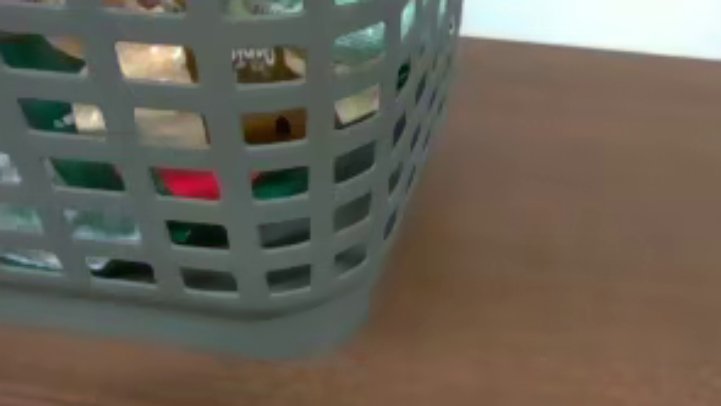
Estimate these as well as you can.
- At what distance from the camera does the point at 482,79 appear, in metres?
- 0.556 metres
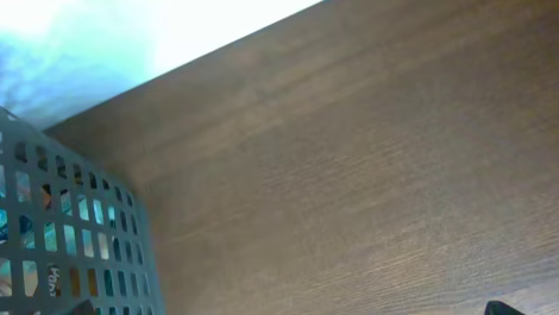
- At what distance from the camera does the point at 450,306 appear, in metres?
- 0.381 metres
